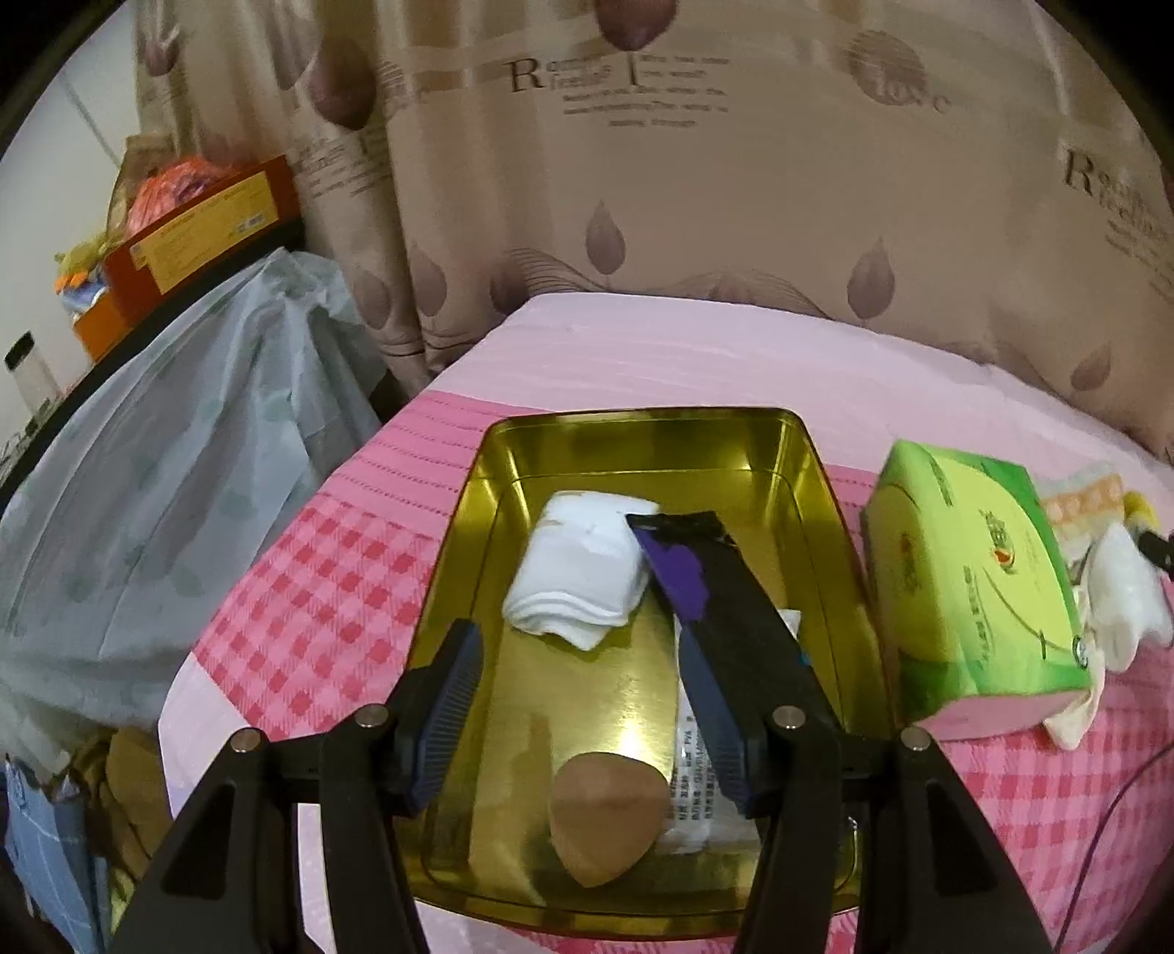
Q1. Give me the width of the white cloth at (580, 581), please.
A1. 5.9 cm.

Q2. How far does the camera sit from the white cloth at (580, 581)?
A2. 19.4 cm.

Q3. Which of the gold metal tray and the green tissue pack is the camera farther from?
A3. The gold metal tray.

